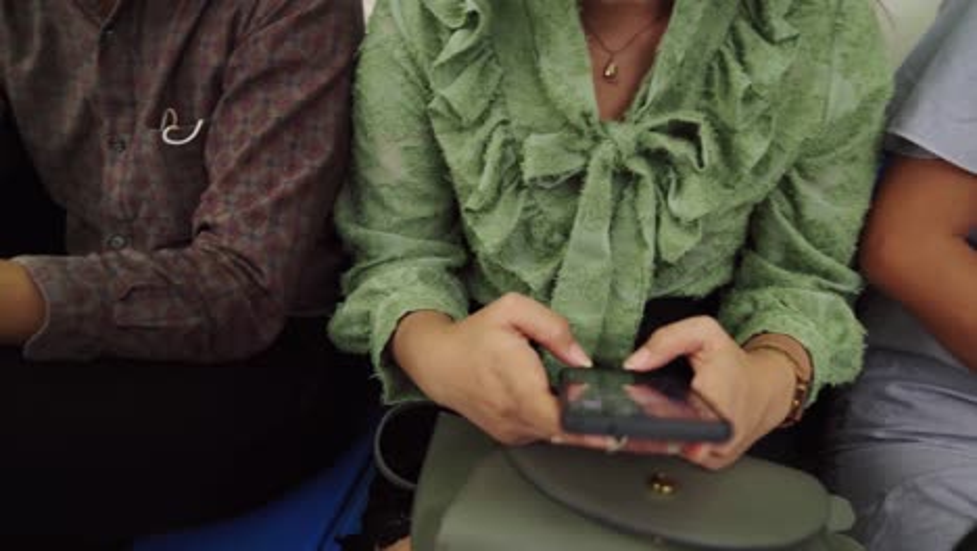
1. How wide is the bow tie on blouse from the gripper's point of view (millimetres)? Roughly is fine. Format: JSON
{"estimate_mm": 174}
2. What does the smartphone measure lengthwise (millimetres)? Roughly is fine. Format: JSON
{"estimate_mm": 135}
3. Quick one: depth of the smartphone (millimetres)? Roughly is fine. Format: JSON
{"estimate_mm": 1029}
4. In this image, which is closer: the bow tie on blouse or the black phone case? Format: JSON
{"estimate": "black phone case"}
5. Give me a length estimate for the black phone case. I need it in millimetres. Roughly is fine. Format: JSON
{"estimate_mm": 131}
